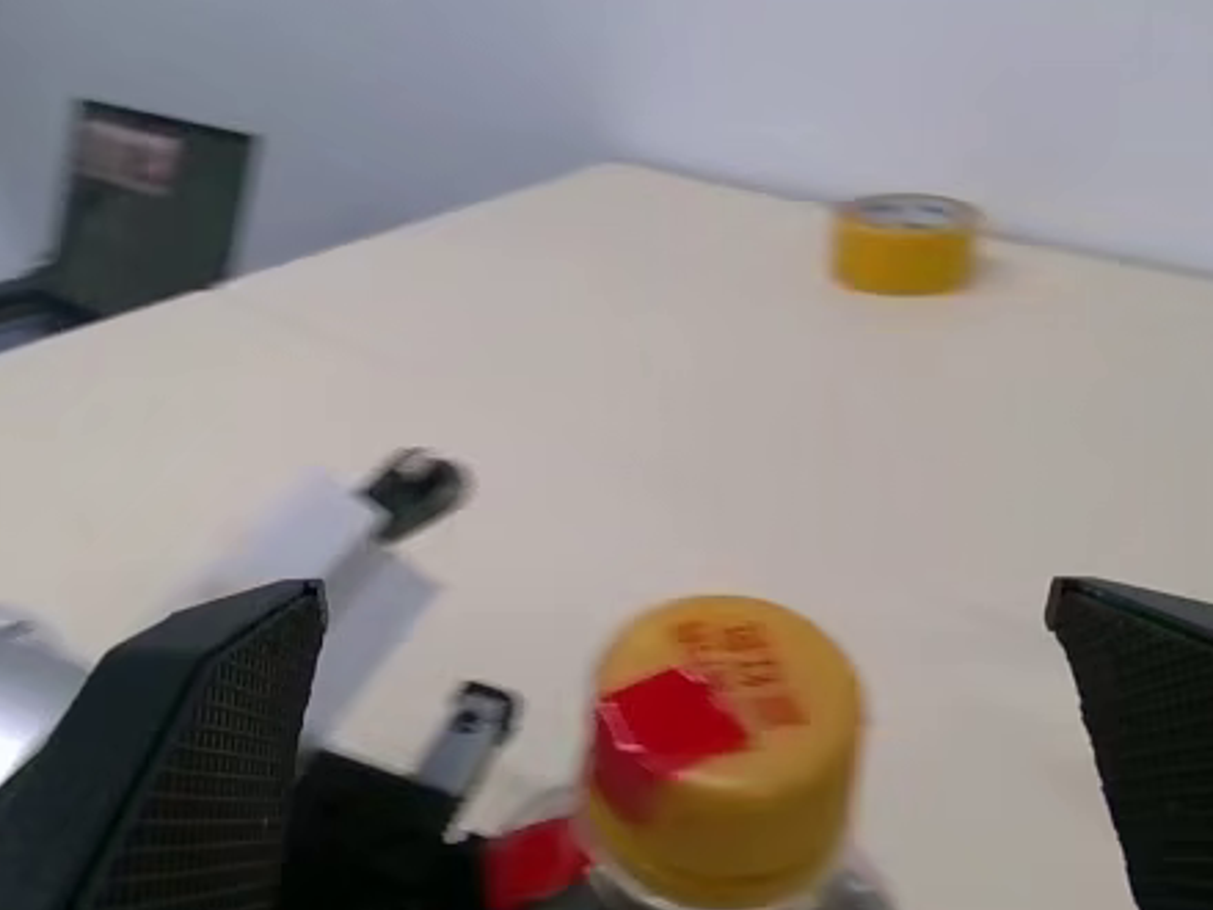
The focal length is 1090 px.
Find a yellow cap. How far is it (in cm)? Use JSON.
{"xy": [729, 701], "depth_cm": 11.7}
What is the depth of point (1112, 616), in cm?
9.4
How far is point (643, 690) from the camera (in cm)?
11.9
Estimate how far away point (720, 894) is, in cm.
11.5
